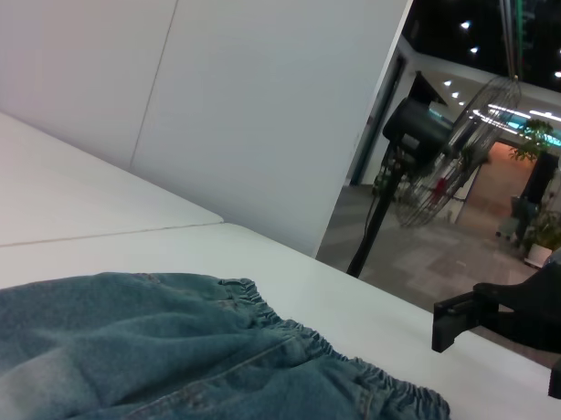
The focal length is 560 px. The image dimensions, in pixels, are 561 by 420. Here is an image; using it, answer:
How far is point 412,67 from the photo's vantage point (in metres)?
5.030

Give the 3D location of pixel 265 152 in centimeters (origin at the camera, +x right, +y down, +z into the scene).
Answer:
(-2.5, -9.5, 91.3)

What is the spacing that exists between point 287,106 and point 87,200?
0.351 metres

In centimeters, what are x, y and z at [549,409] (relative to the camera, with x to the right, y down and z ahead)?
(25.8, 19.2, 54.3)

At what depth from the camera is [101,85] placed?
1025 mm

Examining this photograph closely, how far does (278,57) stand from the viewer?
89.9cm

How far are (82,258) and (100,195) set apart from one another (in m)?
0.254

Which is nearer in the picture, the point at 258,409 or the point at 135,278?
the point at 258,409

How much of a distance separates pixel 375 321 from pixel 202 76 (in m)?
0.537

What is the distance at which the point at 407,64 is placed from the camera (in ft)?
16.528

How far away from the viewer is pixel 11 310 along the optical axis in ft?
1.183

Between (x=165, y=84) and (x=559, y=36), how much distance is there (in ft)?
14.125

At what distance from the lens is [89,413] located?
27.3 cm

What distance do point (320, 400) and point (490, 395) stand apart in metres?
0.244

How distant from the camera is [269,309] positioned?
1.574 feet

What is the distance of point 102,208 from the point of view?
70.9cm

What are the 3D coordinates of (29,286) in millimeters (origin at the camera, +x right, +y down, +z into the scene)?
(-173, 53, 384)

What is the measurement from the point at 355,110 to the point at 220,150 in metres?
0.239

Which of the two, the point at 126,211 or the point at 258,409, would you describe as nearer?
the point at 258,409

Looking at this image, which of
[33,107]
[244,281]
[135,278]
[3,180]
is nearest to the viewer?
[135,278]

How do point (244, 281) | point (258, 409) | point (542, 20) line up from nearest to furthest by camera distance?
point (258, 409) → point (244, 281) → point (542, 20)

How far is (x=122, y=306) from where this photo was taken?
1.291 feet

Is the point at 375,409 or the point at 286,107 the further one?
the point at 286,107
